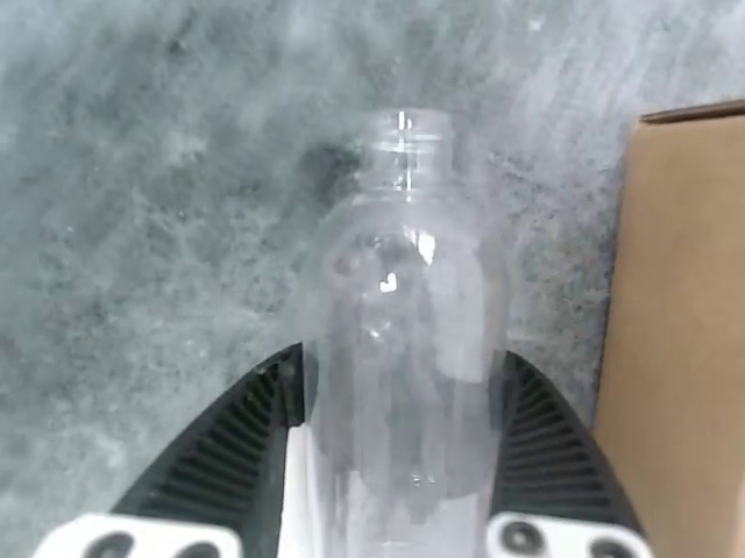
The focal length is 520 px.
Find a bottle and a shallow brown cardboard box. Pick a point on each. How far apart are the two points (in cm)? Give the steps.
Bottle: at (404, 293), depth ≈ 11.9 cm
Shallow brown cardboard box: at (671, 406), depth ≈ 11.6 cm
Difference in the image plane ≈ 6.3 cm
Depth difference = 11.9 - 11.6 = 0.3 cm
Distance = √(difference in the image plane² + depth difference²) = √(6.3² + 0.3²) = 6.3 cm
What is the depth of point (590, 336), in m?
0.14
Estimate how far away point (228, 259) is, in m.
0.12
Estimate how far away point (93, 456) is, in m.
0.13
